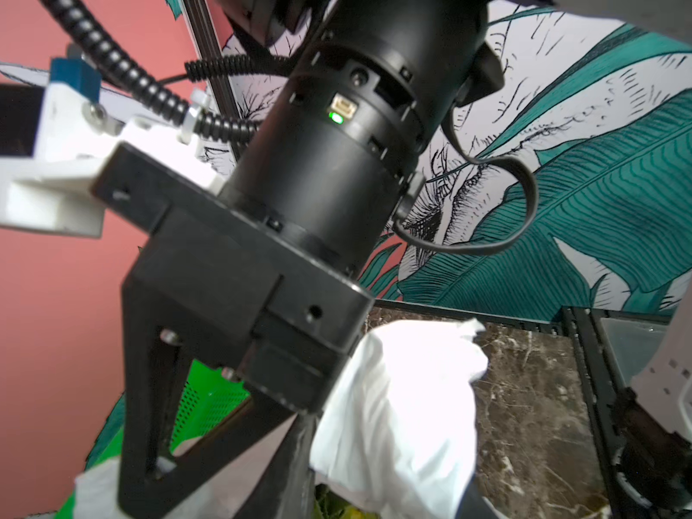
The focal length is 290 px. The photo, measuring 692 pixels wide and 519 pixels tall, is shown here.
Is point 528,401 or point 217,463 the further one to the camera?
point 528,401

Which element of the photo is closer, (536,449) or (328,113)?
(328,113)

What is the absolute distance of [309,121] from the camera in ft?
0.247

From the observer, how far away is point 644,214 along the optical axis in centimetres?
46.1

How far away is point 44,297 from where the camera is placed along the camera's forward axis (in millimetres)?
456

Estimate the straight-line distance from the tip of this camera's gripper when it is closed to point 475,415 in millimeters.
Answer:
453

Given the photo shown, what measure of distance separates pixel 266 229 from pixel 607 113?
581mm

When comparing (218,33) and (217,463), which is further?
(218,33)

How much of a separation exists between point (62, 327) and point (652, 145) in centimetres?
94.4

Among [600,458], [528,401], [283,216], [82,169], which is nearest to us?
[283,216]

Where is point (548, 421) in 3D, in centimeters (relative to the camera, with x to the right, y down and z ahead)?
(30.5, 22.8, 43.0)

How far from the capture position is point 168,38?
565 mm

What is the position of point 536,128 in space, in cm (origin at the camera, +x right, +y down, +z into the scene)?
(31.5, -20.3, 46.0)

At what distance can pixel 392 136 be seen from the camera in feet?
0.262

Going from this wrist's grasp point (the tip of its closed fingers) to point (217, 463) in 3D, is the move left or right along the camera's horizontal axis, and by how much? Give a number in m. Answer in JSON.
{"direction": "left", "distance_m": 0.039}

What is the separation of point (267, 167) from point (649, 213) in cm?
65.3

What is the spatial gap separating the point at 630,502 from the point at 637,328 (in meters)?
0.318

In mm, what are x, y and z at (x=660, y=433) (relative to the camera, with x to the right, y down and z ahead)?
(305, 157, 272)

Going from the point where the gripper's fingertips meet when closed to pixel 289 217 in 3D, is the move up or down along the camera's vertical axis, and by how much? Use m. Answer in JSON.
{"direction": "up", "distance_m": 0.058}

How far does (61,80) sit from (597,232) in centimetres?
68.3

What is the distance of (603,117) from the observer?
0.420m

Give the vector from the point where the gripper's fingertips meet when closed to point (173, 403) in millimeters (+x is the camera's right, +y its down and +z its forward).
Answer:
(-64, -1, 9)

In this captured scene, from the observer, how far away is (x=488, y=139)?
49.6 cm

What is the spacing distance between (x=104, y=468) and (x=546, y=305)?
725 millimetres

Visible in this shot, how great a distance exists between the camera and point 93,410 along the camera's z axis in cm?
52.3

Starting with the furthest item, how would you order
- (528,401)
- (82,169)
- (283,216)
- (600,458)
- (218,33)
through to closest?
(218,33) → (528,401) → (600,458) → (82,169) → (283,216)

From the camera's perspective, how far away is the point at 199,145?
0.360ft
